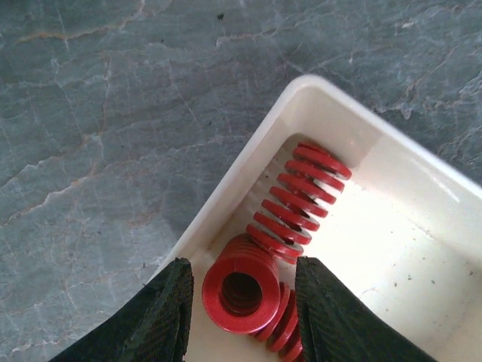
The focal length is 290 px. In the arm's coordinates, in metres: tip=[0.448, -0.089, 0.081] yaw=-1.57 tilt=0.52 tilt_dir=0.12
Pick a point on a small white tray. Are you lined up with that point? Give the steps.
Small white tray: pixel (399, 237)
Spot straight below the gripper: (251, 273)
Error right in the picture ~ 0.076 m
Error up in the picture ~ 0.008 m
Picture right, in the arm's axes = (cos(yaw), sin(yaw)) = (cos(-1.57), sin(-1.57)) = (0.001, -1.000)
Picture up, in the arm's axes = (-sin(yaw), cos(yaw)) = (1.000, 0.001)
Move = error right * picture right + error up * picture up = 0.076 * (0.001, -1.000) + 0.008 * (1.000, 0.001) = (0.008, -0.076) m
New position = tip + move = (0.448, -0.089) + (0.008, -0.076) = (0.456, -0.165) m
Distance to move = sqrt(0.008**2 + (-0.076)**2) = 0.076 m
Lined up (within 0.02 m)? 0.076 >= 0.02, so no
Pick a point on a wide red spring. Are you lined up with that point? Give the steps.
Wide red spring: pixel (313, 170)
Spot straight below the gripper: (251, 273)
Error right in the picture ~ 0.028 m
Error up in the picture ~ 0.042 m
Picture right, in the arm's axes = (cos(yaw), sin(yaw)) = (cos(-1.57), sin(-1.57)) = (0.001, -1.000)
Picture up, in the arm's axes = (-sin(yaw), cos(yaw)) = (1.000, 0.001)
Move = error right * picture right + error up * picture up = 0.028 * (0.001, -1.000) + 0.042 * (1.000, 0.001) = (0.042, -0.028) m
New position = tip + move = (0.448, -0.089) + (0.042, -0.028) = (0.490, -0.117) m
Distance to move = sqrt(0.042**2 + (-0.028)**2) = 0.050 m
Lined up (within 0.02 m)? 0.050 >= 0.02, so no
